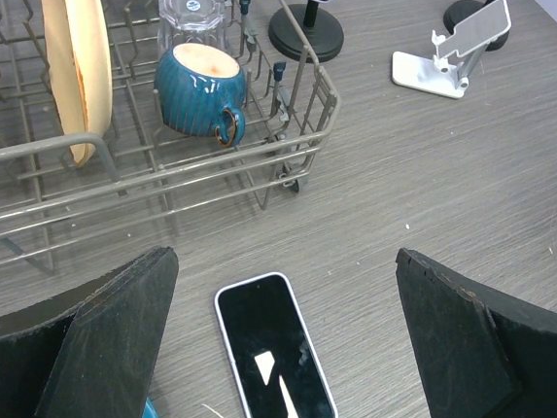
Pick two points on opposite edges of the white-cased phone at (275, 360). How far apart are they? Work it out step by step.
Real size ≈ 7.4 cm
Edge pixels: (234, 373), (313, 350)
Size in the image = √((313 - 234)² + (373 - 350)²) = 82 px
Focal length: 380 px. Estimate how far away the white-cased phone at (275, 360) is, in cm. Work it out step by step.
Depth = focal length · real size / size in the image = 380 · 7.4 / 82 = 34.3 cm
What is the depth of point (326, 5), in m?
0.607
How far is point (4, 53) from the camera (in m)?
0.451
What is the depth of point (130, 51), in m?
0.482
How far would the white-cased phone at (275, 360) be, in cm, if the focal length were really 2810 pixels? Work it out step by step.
Depth = focal length · real size / size in the image = 2810 · 7.4 / 82 = 253.6 cm
